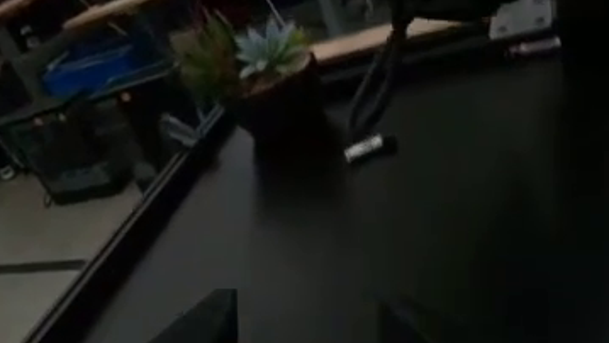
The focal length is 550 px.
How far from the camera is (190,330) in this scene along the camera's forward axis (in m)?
0.08

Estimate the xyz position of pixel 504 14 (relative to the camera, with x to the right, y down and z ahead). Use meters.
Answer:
(0.183, -0.143, 0.537)

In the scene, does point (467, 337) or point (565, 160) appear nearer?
point (467, 337)

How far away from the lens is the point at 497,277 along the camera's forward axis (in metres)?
0.30

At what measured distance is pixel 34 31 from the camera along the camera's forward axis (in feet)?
10.92

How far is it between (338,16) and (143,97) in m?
1.05

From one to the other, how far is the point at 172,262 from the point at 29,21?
11.242ft

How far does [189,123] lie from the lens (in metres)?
2.31

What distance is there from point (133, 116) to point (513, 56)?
210.8cm

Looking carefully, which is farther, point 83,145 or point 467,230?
point 83,145

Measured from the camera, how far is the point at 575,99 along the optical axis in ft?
1.37

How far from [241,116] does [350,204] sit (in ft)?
0.55

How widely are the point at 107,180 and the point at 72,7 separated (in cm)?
138.4

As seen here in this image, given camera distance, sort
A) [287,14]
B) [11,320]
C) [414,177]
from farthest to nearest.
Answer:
[287,14], [11,320], [414,177]

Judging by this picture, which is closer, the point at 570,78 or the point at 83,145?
the point at 570,78

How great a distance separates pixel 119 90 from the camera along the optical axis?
7.695 feet

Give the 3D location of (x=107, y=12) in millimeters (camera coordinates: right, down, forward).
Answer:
(-1021, -819, 2833)

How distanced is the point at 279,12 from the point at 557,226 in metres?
2.83

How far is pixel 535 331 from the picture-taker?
0.26 m

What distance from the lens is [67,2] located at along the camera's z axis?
3369 mm

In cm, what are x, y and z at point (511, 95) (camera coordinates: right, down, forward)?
(16.1, -5.8, 45.4)

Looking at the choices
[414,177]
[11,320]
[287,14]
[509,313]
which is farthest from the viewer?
[287,14]

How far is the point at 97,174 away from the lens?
2.65 metres
